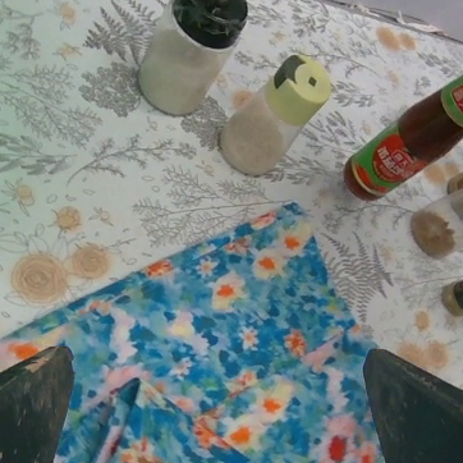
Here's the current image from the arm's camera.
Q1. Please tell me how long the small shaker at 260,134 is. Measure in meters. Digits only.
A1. 0.117

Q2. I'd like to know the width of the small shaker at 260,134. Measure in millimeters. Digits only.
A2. 50

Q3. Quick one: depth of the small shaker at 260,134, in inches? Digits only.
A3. 17.5

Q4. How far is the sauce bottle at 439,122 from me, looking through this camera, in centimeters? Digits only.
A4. 41.0

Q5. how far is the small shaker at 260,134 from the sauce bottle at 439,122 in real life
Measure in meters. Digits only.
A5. 0.149

